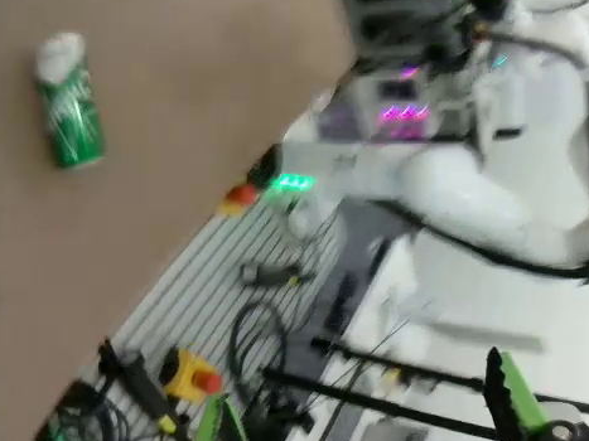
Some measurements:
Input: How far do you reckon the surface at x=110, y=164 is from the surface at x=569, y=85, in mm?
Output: 3906
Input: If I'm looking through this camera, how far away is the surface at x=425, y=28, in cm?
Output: 257.1
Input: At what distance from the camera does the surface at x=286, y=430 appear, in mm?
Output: 951
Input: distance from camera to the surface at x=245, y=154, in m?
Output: 0.695
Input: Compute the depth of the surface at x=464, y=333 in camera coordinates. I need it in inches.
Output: 41.3
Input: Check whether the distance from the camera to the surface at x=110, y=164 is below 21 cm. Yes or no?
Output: No.
